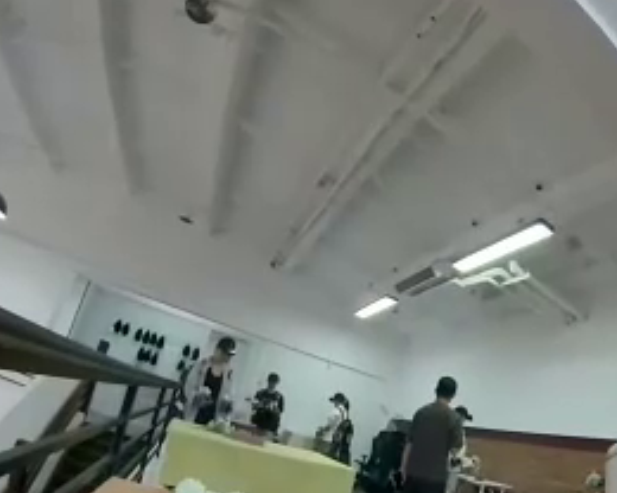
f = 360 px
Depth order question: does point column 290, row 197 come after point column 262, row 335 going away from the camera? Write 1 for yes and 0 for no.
0
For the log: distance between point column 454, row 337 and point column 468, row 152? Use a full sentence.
The 3D distance between point column 454, row 337 and point column 468, row 152 comes to 3.50 m.
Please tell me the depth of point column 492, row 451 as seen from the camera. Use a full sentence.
Judging by eye, point column 492, row 451 is 3.67 m from the camera.
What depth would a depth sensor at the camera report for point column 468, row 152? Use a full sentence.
Point column 468, row 152 appears at a camera distance of 3.19 m.
